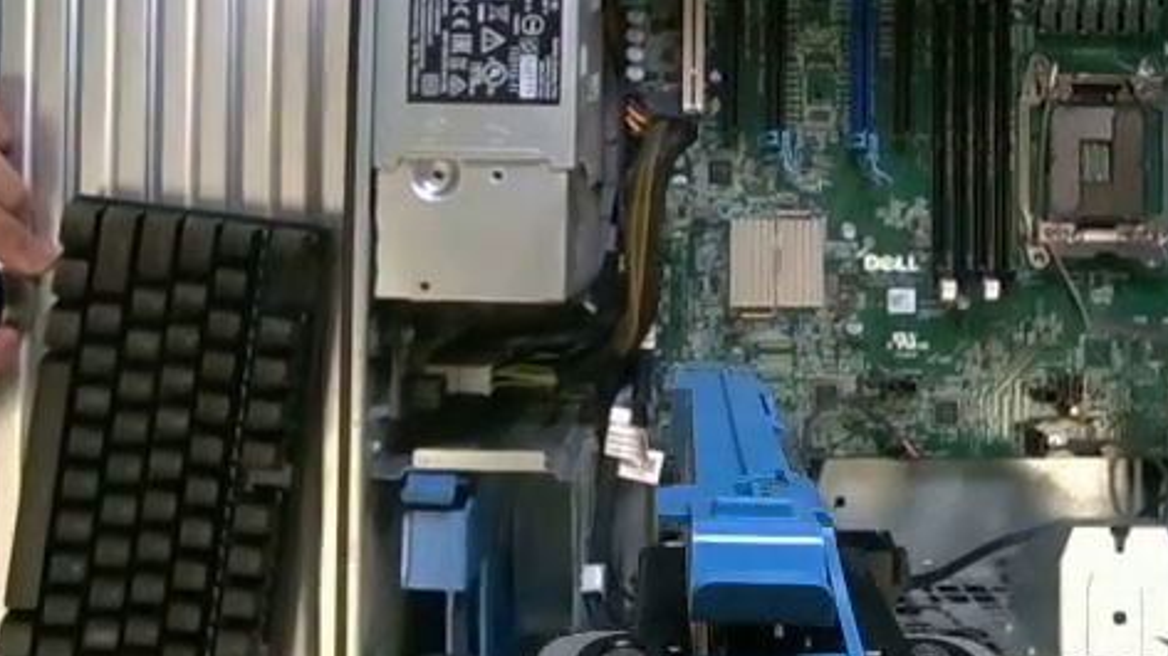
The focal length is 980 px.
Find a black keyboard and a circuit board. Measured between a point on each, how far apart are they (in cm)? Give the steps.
Black keyboard: pixel (186, 328), depth ~ 45.0 cm
Circuit board: pixel (971, 204), depth ~ 47.1 cm
Difference across the image ~ 37.5 cm
Depth difference = 47.1 - 45.0 = 2.1 cm
Distance = sqrt(difference across the image**2 + depth difference**2) = sqrt(37.5**2 + 2.1**2) = 37.6 cm
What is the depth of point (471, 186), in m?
0.322
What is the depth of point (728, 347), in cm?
46.9
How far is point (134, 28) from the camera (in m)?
0.488
